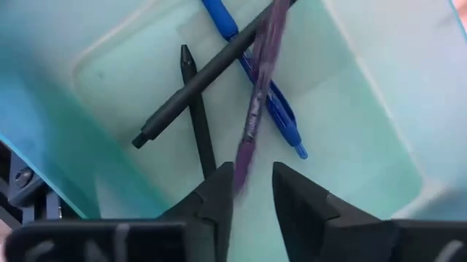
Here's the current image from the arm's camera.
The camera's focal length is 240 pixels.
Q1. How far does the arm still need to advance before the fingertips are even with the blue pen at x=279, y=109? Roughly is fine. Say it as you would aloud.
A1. Six centimetres.

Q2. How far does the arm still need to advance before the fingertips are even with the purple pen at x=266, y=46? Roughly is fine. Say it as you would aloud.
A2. Five centimetres.

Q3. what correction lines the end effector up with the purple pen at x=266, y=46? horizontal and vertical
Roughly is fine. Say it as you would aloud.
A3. One centimetre to the right, six centimetres up.

